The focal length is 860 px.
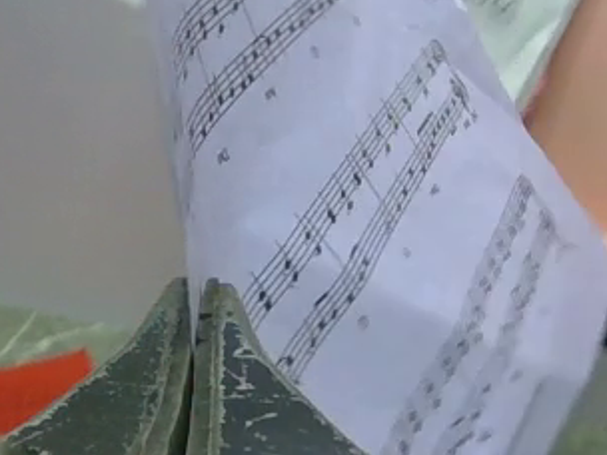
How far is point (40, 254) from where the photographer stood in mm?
820

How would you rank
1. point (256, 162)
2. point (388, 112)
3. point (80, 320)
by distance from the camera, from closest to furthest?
point (256, 162) < point (388, 112) < point (80, 320)

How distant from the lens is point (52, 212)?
2.611 ft

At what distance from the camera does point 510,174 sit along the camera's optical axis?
242mm

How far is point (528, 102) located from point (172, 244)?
0.535 meters

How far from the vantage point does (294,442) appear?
0.081 m

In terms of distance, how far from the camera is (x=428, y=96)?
0.716ft

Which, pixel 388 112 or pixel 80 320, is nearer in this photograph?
pixel 388 112

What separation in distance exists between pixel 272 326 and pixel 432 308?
54 millimetres

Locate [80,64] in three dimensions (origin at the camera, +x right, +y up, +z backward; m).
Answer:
(-0.189, 0.138, -0.713)

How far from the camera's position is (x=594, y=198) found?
13.02 inches

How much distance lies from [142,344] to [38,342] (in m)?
0.747

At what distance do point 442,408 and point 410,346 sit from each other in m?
0.020

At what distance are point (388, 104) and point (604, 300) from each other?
0.117 meters

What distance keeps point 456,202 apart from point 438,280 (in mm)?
22

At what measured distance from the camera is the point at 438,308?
0.214 meters

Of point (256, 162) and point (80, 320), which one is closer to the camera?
point (256, 162)

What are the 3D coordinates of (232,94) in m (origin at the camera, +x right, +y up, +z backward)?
(-0.014, 0.026, -0.170)

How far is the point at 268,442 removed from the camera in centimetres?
8.0

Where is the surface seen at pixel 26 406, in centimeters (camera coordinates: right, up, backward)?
(-24.4, -15.7, -74.6)

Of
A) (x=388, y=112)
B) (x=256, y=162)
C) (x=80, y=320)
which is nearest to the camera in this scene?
(x=256, y=162)

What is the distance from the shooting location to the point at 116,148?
29.89 inches

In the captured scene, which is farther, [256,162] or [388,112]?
[388,112]
